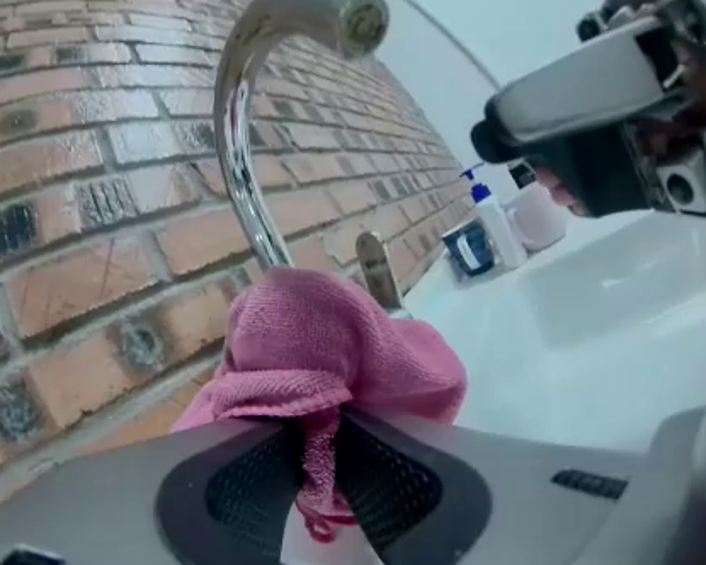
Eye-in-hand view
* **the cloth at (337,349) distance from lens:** 9.8 cm
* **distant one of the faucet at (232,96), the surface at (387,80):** the surface at (387,80)
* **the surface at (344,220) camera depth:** 36.1 cm
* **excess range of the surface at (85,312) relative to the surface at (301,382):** 2.8 cm
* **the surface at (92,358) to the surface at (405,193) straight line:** 58.8 cm
